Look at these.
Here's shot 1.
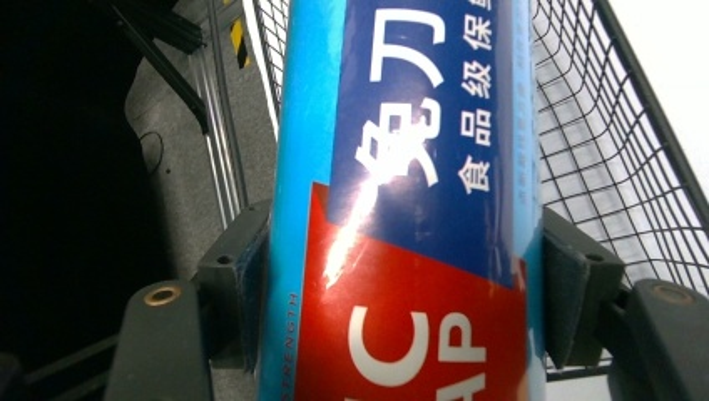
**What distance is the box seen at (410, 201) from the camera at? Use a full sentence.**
By my estimate, the box seen at (410, 201) is 6.3 cm from the camera.

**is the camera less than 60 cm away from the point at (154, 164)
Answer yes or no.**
no

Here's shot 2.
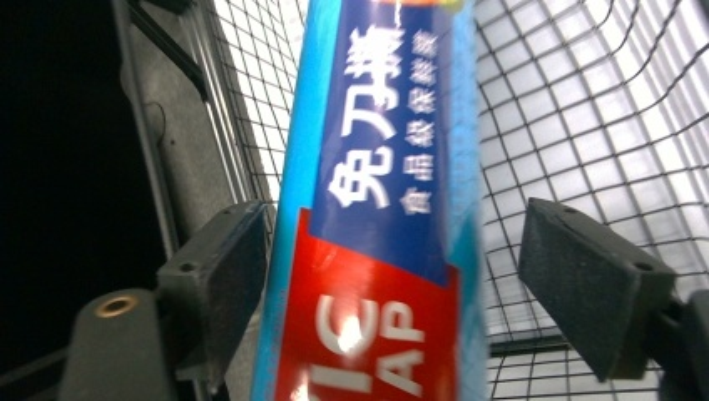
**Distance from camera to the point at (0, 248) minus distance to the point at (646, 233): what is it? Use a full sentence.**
Behind the point at (646, 233), at a greater camera distance, sits the point at (0, 248), by 57.1 cm.

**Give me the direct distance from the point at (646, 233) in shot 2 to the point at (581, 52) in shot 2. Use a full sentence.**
Going straight from the point at (646, 233) in shot 2 to the point at (581, 52) in shot 2 covers 8.0 cm.

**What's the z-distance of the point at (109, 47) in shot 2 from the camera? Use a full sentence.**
The camera is separated from the point at (109, 47) in shot 2 by 110.2 cm.

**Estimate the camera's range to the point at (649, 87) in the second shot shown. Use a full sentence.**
From where the picture was taken, the point at (649, 87) in the second shot shown is about 14.4 cm away.

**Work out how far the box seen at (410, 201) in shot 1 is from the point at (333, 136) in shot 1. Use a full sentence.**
From the box seen at (410, 201) in shot 1 to the point at (333, 136) in shot 1 it is 1.9 cm.

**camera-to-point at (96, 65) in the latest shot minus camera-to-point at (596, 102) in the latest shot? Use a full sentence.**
The range offset of the point at (96, 65) in the latest shot beyond the point at (596, 102) in the latest shot is 89.1 cm.

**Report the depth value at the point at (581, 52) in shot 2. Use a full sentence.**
The point at (581, 52) in shot 2 appears at a camera distance of 15.5 cm.

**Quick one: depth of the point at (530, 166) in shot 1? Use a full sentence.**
The distance from the camera to the point at (530, 166) in shot 1 comes out to 7.2 cm.

